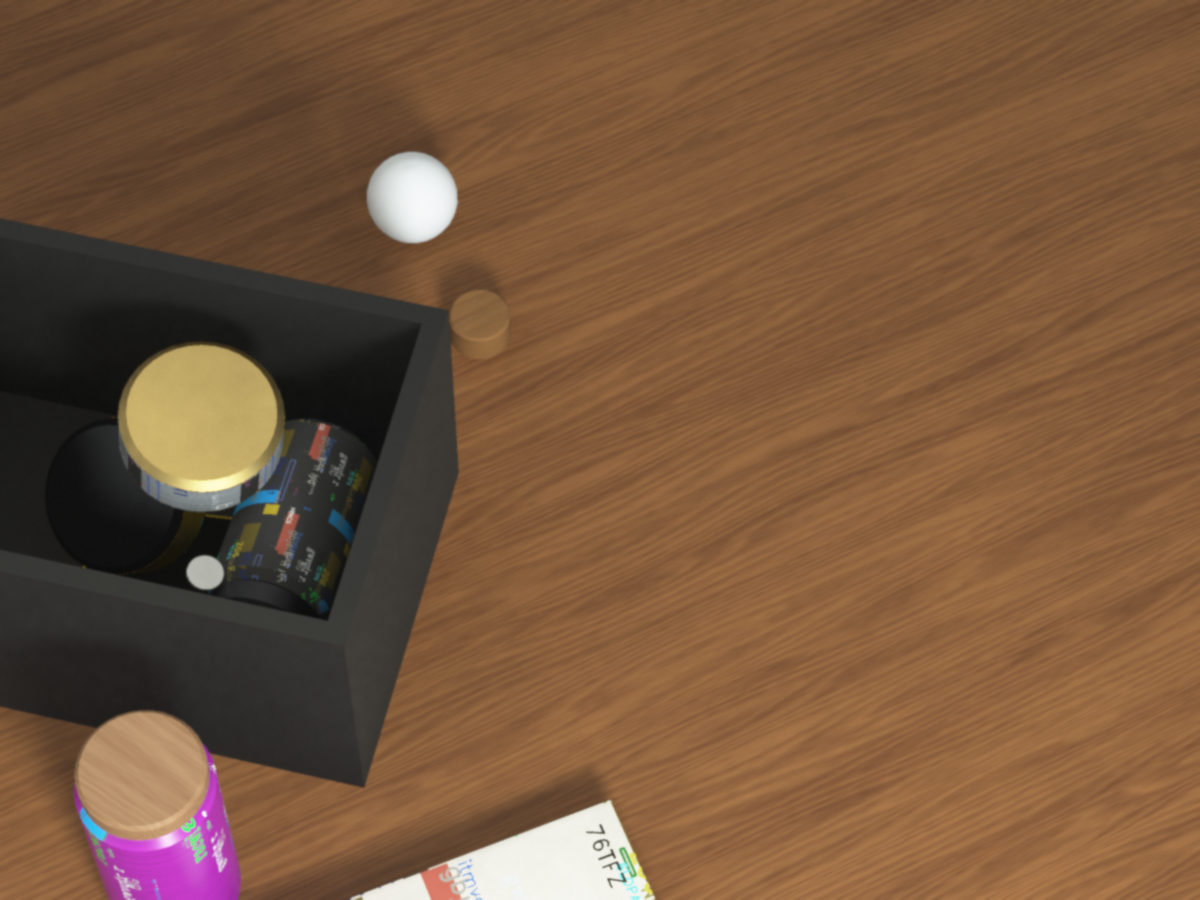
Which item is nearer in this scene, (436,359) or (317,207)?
(436,359)

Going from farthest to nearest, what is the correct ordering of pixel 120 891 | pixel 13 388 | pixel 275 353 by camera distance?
pixel 13 388, pixel 275 353, pixel 120 891

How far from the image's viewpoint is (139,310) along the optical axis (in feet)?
5.29

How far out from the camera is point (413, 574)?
1.62 meters

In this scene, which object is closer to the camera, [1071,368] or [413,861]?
[413,861]

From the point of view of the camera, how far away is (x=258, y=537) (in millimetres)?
1545

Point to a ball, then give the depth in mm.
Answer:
(412,197), 1743 mm

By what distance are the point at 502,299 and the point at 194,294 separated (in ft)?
0.73

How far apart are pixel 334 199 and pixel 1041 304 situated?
0.42m

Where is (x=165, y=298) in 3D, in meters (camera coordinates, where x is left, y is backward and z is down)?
(0.230, -1.595, -0.080)

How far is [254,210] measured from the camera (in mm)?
1796

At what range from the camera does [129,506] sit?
5.324 ft

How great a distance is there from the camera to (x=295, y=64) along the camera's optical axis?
185.2cm

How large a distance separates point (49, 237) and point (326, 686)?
0.29m

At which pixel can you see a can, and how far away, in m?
(201,426), 1.541 m

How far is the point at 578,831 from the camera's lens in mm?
1571

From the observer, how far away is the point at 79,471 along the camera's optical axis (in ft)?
5.36

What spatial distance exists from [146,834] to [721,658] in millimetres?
361

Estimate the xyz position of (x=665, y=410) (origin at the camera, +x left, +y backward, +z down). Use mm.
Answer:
(-38, -1729, -23)
